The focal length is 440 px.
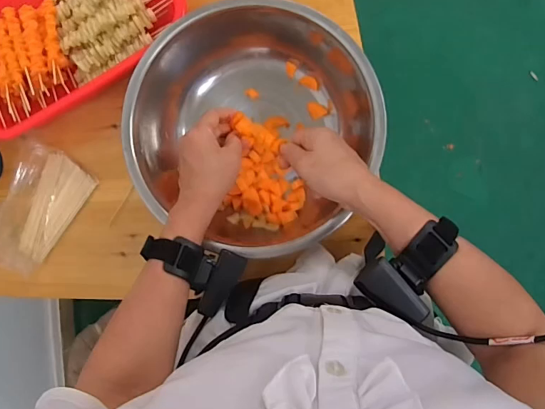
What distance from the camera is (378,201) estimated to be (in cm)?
37.0

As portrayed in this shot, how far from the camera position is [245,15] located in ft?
1.517

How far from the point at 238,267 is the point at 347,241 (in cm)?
17.4

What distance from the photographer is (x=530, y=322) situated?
0.319m

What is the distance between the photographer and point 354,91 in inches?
18.42

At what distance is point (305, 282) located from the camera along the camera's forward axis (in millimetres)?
408

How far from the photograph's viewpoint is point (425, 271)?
0.363 metres

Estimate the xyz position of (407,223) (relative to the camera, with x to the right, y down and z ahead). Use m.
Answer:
(0.117, 0.017, 0.367)

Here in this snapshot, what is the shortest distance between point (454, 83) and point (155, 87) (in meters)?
1.061

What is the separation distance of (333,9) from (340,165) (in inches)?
10.83

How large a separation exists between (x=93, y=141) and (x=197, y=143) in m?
0.218

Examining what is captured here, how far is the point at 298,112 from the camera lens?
55.0 centimetres

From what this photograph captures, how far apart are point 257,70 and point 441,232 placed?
31.4cm

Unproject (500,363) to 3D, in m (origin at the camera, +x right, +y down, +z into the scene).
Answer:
(0.197, 0.136, 0.320)

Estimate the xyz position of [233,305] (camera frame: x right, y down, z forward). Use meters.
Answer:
(-0.036, 0.099, 0.420)

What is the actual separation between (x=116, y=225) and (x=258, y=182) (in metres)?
0.199

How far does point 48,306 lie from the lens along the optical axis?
110.7cm

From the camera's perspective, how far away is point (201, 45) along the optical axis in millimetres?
470
